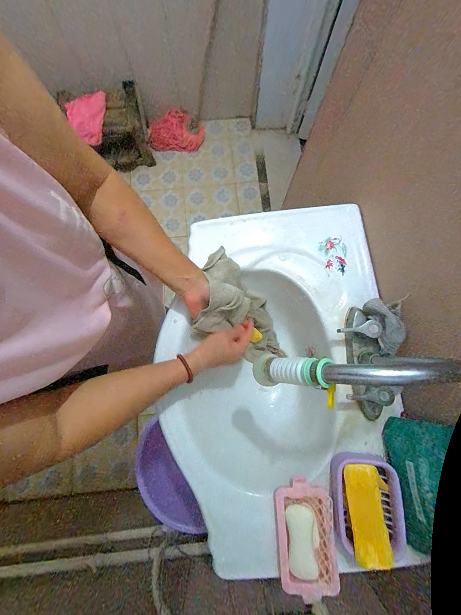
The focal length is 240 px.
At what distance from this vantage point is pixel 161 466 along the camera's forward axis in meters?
0.857

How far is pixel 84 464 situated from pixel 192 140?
162.6 centimetres

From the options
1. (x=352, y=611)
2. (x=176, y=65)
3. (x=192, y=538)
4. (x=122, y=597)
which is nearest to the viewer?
(x=352, y=611)

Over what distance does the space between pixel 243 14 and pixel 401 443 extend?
156.2cm

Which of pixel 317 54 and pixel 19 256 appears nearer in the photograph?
pixel 19 256

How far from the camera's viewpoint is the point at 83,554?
2.139 ft

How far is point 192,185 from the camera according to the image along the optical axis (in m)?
1.356

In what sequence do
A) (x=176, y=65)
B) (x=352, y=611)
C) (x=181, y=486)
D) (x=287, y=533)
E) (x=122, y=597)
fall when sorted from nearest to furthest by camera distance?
(x=287, y=533) < (x=352, y=611) < (x=122, y=597) < (x=181, y=486) < (x=176, y=65)

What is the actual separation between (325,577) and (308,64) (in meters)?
1.589

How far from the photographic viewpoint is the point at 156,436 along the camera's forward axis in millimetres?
961

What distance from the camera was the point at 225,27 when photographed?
1.060 metres

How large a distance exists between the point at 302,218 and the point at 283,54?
3.619ft

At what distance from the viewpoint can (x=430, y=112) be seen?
2.937 feet

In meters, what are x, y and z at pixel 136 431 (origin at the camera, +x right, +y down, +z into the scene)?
(-0.386, 0.509, 0.986)

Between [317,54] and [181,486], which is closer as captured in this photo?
[181,486]

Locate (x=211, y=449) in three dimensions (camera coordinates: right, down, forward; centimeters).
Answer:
(-3.4, 26.0, 44.0)

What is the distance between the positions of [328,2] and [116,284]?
122.9 cm

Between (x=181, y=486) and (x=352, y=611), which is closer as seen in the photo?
(x=352, y=611)

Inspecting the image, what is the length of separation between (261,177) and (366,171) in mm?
540

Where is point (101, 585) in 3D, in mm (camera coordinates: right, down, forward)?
(-301, 650, 561)

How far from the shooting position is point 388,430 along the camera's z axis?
0.370 m

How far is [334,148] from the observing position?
1.250 meters

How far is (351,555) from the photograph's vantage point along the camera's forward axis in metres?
0.329
